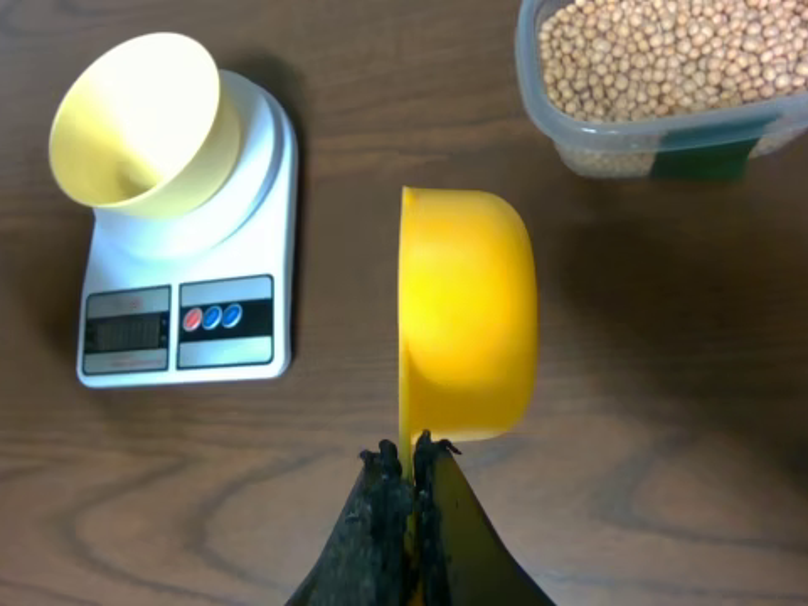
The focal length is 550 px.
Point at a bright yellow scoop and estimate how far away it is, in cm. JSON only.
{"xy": [468, 283], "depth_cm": 10.1}
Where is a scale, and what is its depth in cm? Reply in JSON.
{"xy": [187, 293], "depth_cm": 34.7}
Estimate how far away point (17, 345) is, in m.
0.40
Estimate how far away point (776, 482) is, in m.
0.25
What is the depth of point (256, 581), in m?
0.30
